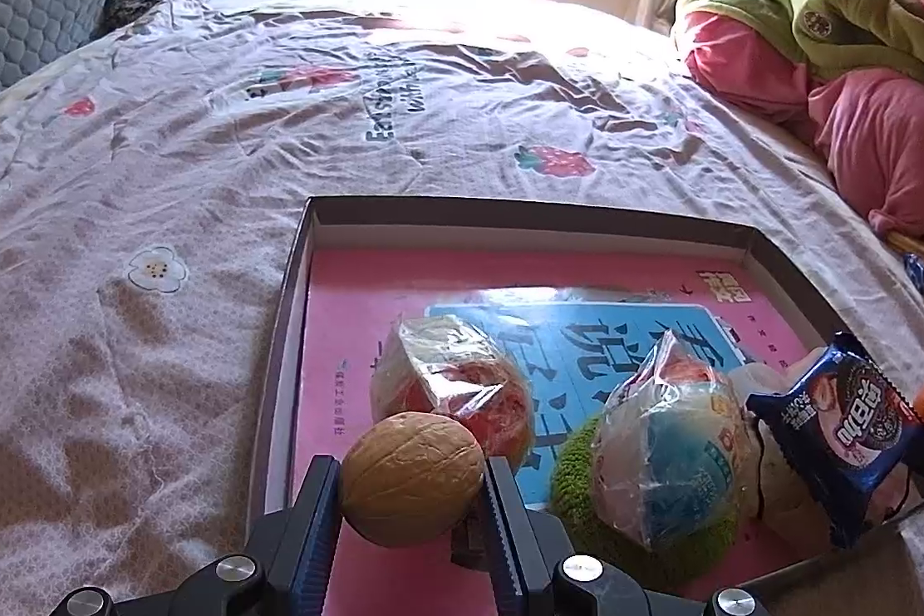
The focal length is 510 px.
**Question:** I'm about to grab the brownish-yellow round fruit at <411, 475>. How wide is it? Measure in metres. Just the number.
**Answer:** 0.033

**Question:** Now find how far the bedspread at <14, 358> is from the brownish-yellow round fruit at <411, 475>. Measure in metres. Just the number.
**Answer:** 0.203

